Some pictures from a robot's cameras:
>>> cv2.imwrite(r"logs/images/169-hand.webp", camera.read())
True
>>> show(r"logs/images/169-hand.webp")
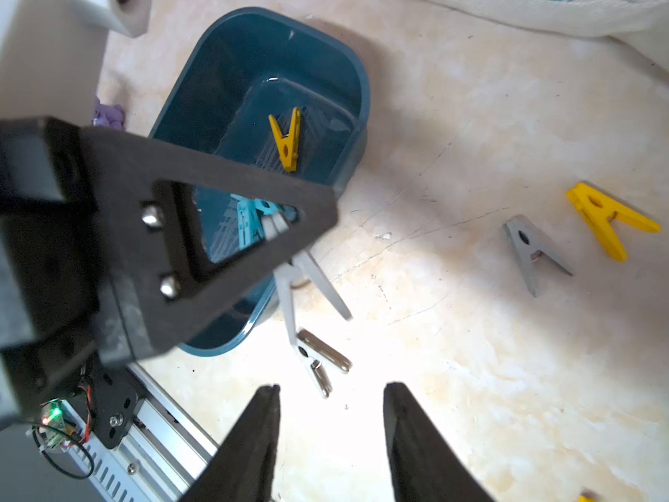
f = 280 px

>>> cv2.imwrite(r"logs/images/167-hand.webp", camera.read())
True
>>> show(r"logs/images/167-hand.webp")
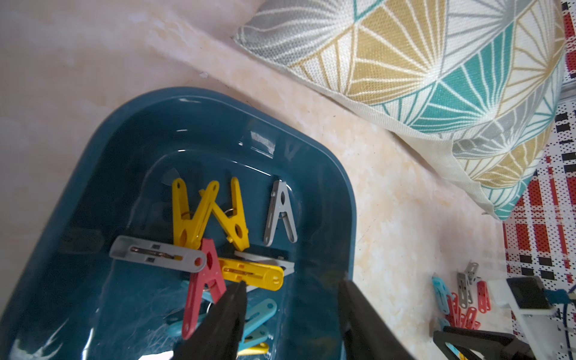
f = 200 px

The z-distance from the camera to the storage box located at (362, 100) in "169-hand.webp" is 0.19 m.
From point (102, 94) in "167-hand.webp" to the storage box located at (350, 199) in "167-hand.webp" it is 0.19 m.
